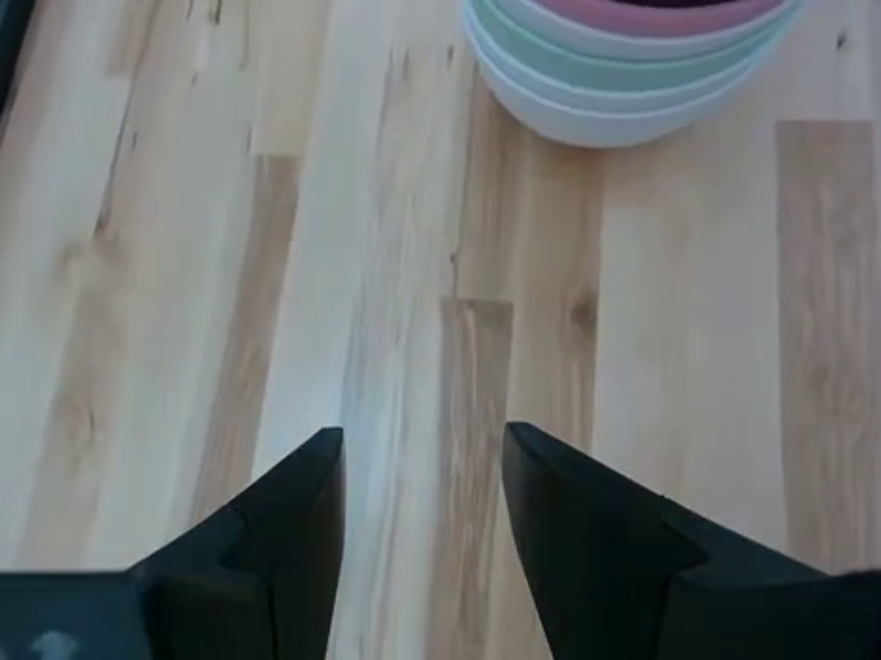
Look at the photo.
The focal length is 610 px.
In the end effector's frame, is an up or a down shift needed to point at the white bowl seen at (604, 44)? Up.
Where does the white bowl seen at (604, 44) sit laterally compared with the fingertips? Right 8.5 cm.
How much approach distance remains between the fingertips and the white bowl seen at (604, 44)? 17.0 cm.
